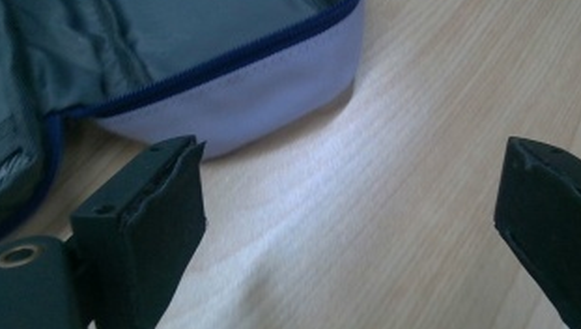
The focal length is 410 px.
Camera distance of the surface at [230, 107] in m?

0.158 m

Given the surface at [172, 174] and the surface at [462, 210], return the one closer to the camera.

the surface at [172, 174]

Determine whether the surface at [411, 64] is located at a distance greater than 0.3 m from the camera. (yes/no)

no

What's the depth of the surface at [232, 180] in this frame in m?

0.163 m

What's nearer the camera in this picture, the surface at [473, 43] or the surface at [225, 225]?

the surface at [225, 225]

